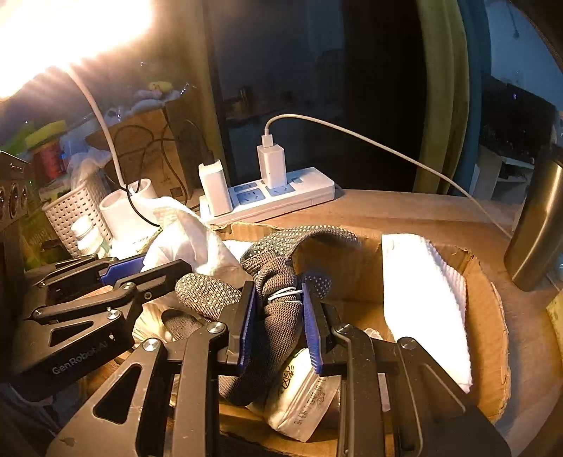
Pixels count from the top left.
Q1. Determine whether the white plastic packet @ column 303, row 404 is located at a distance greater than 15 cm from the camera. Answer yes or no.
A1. No

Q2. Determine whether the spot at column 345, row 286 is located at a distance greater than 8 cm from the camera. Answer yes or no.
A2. Yes

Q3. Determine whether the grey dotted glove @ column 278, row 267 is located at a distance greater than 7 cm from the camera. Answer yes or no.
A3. Yes

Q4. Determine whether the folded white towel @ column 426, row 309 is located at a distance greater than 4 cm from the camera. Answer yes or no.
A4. Yes

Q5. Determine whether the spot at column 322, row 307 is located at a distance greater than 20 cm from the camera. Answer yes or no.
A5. No

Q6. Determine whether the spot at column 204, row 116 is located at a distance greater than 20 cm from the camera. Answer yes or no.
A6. Yes

